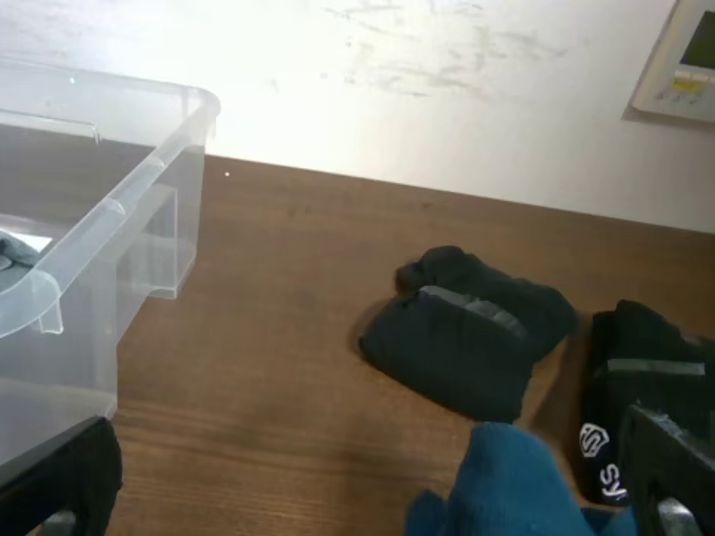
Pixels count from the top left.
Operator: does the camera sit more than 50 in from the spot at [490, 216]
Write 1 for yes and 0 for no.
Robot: 0
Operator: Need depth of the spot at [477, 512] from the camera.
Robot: Approximately 15.4 cm.
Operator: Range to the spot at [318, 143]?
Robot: Approximately 60.1 cm.
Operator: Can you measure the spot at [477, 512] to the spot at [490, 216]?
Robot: Approximately 47.7 cm.
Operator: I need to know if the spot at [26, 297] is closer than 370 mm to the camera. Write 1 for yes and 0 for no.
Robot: 1
